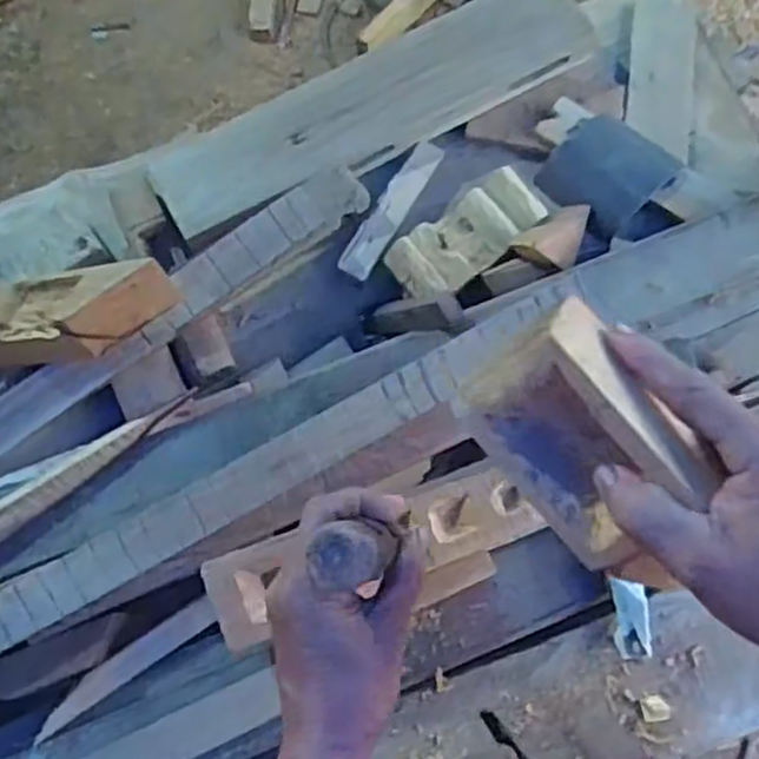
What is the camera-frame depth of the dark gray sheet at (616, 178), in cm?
78.7
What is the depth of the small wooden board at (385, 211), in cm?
77.8
